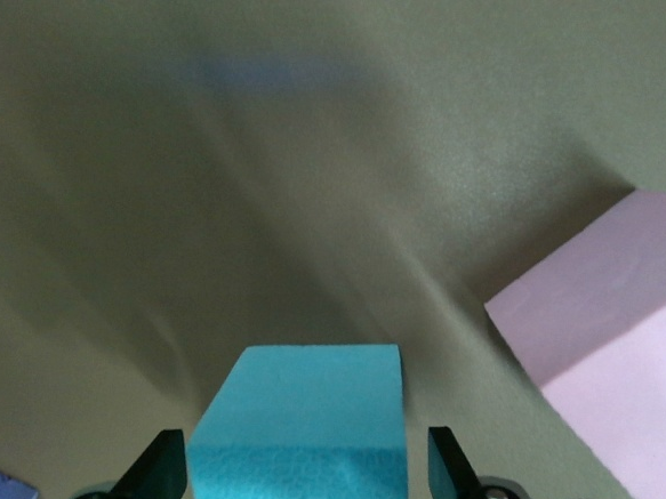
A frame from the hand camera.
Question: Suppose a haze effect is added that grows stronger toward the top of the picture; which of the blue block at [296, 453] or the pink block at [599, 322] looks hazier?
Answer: The pink block

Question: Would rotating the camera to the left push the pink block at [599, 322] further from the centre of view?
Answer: Yes

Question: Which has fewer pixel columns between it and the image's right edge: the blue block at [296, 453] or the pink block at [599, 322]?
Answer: The pink block

